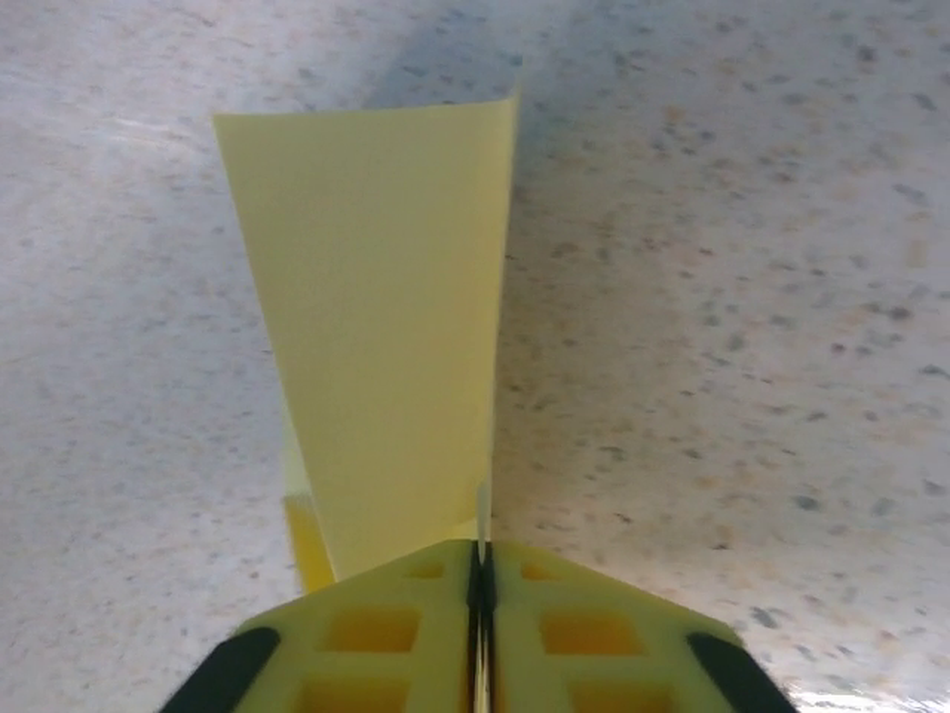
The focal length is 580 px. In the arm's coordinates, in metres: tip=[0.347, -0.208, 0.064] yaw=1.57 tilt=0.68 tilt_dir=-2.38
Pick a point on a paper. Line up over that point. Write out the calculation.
Paper: at (374, 211)
Spot straight below the gripper: (593, 497)
Error right in the picture: about -0.055 m
Error up in the picture: about 0.073 m
Picture right, in the arm's axes = (cos(yaw), sin(yaw)) = (cos(1.57), sin(1.57)) = (0.001, 1.000)
Picture up, in the arm's axes = (-sin(yaw), cos(yaw)) = (-1.000, 0.001)
Move = error right * picture right + error up * picture up = -0.055 * (0.001, 1.000) + 0.073 * (-1.000, 0.001) = (-0.073, -0.055) m
New position = tip + move = (0.347, -0.208) + (-0.073, -0.055) = (0.274, -0.263) m
Length of the move = sqrt((-0.073)^2 + (-0.055)^2) = 0.091 m
Lined up before the move (within 0.02 m)? 0.091 >= 0.02, so no
